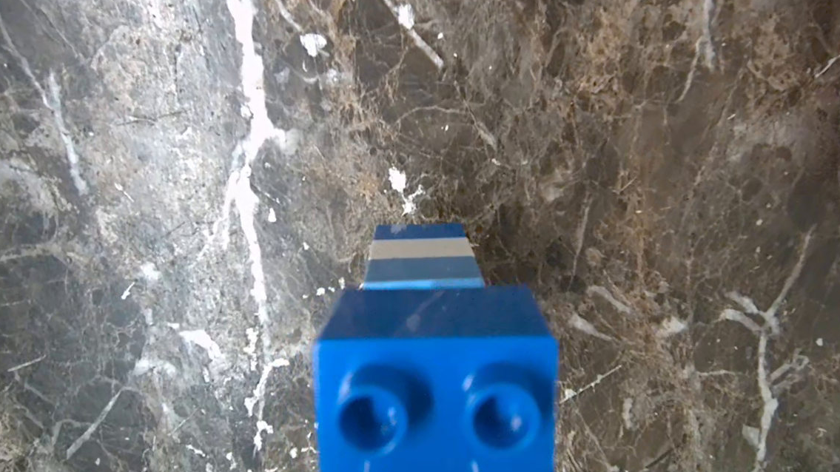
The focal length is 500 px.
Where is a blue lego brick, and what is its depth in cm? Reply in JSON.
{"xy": [434, 365], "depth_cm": 6.5}
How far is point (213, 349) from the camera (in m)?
0.232
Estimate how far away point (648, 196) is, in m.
0.228
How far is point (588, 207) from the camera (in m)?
0.227
